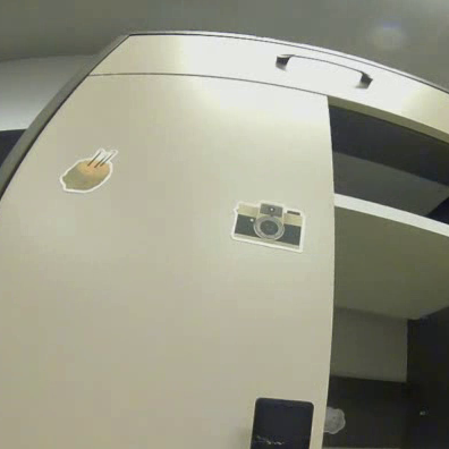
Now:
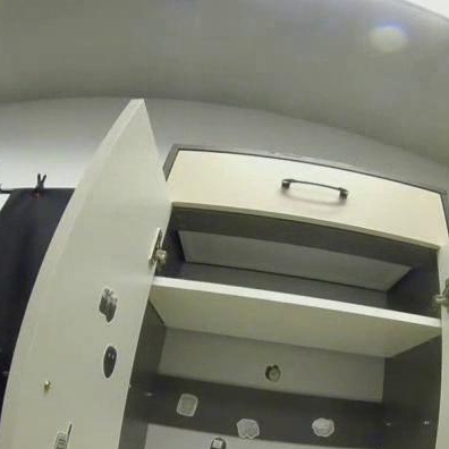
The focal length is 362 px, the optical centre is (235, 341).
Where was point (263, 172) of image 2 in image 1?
[251, 49]
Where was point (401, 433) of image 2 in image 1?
[448, 426]
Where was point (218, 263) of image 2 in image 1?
hidden
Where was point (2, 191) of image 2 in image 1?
out of view
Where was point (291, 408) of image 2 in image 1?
hidden
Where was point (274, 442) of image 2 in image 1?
hidden
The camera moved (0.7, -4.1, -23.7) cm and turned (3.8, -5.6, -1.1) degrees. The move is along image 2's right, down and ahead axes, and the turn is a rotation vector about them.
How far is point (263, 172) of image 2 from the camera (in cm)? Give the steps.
Match in image 1: (251, 49)
Lens distortion: too large to triangulate
Depth ≈ 53.5 cm
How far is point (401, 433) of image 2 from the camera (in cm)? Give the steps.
Match in image 1: (448, 426)
Lens distortion: too large to triangulate
Depth ≈ 63.0 cm
